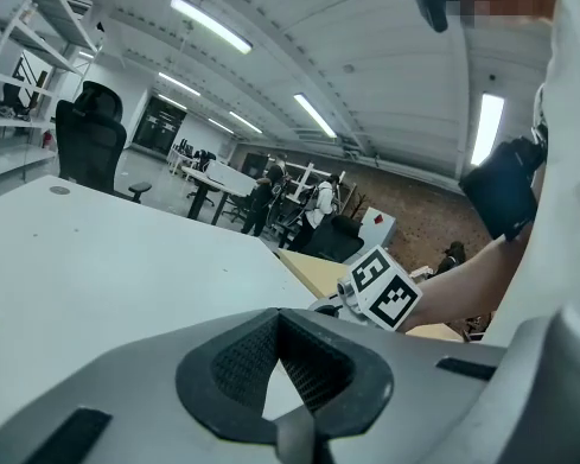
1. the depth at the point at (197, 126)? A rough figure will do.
4.59 metres
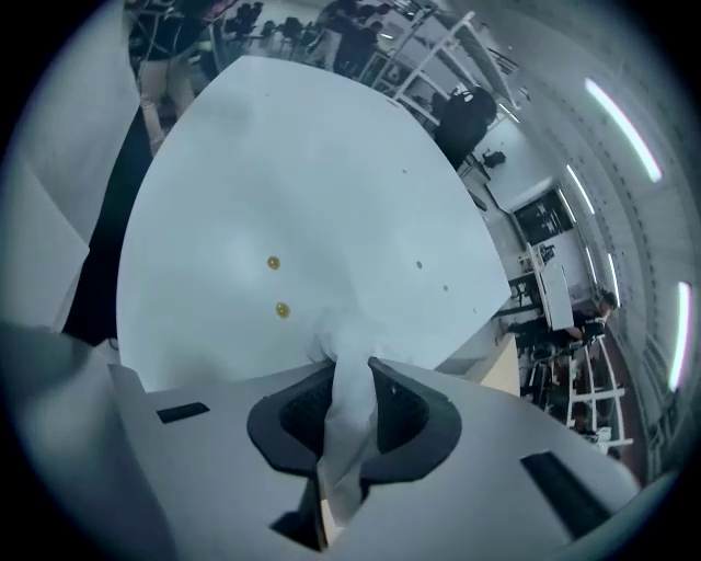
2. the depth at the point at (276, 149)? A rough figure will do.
0.13 metres
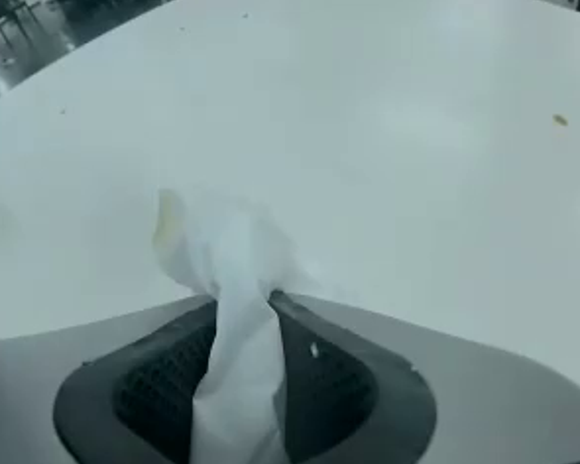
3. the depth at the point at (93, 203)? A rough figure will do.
0.16 metres
